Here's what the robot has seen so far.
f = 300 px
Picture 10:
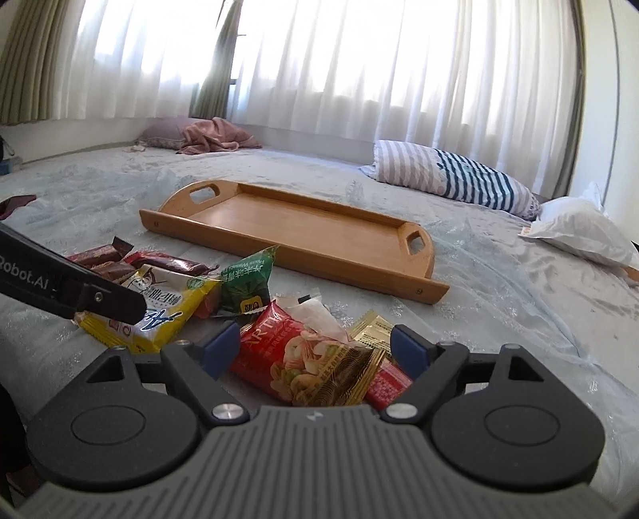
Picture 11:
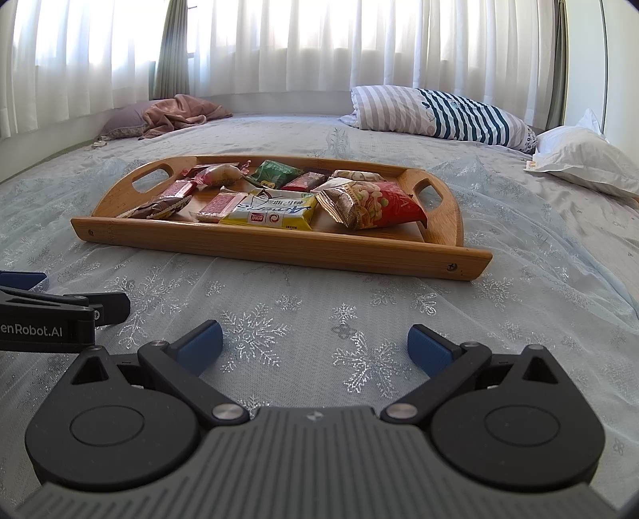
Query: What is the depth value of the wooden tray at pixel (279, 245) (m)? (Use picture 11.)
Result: 0.207
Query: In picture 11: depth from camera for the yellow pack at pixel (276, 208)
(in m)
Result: 0.249
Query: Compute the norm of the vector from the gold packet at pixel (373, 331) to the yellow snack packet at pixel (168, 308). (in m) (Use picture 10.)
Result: 0.152
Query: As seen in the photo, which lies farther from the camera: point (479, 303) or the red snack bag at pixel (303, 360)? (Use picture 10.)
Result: point (479, 303)
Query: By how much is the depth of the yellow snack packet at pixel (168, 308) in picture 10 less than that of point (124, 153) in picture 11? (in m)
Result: 0.467
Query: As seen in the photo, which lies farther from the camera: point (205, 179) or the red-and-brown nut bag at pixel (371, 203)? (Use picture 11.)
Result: point (205, 179)
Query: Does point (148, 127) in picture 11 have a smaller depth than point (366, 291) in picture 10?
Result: no
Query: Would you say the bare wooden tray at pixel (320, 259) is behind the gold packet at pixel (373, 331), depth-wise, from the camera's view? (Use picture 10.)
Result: yes
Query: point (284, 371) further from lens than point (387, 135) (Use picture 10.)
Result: no
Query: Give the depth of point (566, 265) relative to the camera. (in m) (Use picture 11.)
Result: 0.220
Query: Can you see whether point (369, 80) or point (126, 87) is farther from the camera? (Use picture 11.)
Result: point (369, 80)
